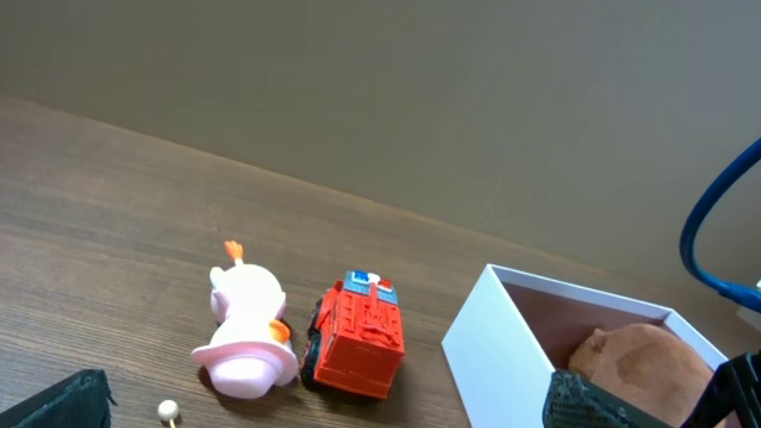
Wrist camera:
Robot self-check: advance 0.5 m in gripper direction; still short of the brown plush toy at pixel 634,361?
no
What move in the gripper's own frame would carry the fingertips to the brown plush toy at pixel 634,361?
0.236 m right / 0.172 m down / 0.199 m forward.
